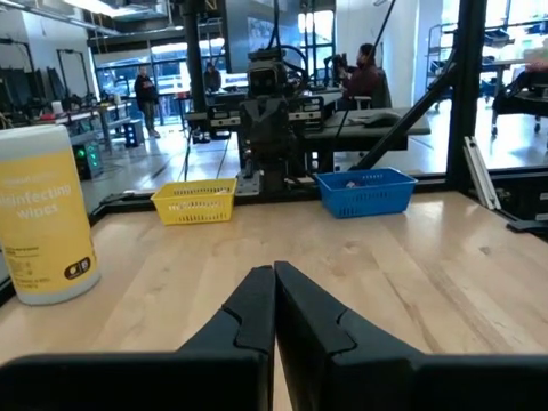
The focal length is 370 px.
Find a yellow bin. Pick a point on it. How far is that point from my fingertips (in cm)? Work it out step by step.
Where the fingertips would meet: pixel (270, 274), depth ≈ 11.0 cm
Yellow bin: pixel (193, 201), depth ≈ 67.3 cm
Ahead = object depth - fingertip depth = 67.3 - 11.0 = 56.3 cm
Right of the fingertips ≈ -8.7 cm
Down from the fingertips ≈ -3.5 cm
Straight-line distance = √(ahead² + right² + down²) = √(56.3² + (-8.7)² + (-3.5)²) = 57.1 cm
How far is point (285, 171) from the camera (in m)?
0.766
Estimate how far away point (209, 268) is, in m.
0.516
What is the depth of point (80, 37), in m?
4.760
